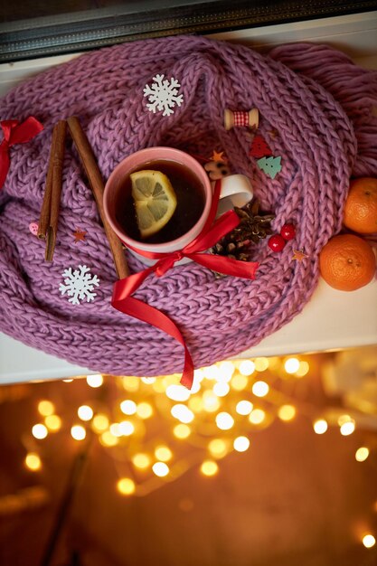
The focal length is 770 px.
<question>What's the distance between the pine cone at pixel column 244, row 232 and the lemon slice at pixel column 152, row 201, in inches?</question>
<answer>about 3.4 in</answer>
<question>Tell me the distance between the camera and the cinnamon stick at pixel column 98, row 192. I need it in inches.</question>
<answer>about 25.8 in</answer>
<question>I'm checking: the lemon slice further than 19 in from the camera? Reply YES or NO.</question>
<answer>YES</answer>
<question>Could you estimate how far the spot at pixel column 55, row 212 is from the camera, in inches?</question>
<answer>about 25.5 in</answer>
<question>From this vantage point, how far off is the white wooden snowflake at pixel column 163, row 95, in inches?</question>
<answer>about 26.0 in</answer>
<question>Depth to the pink ceramic mug, please. I need it in inches.</question>
<answer>about 24.4 in</answer>
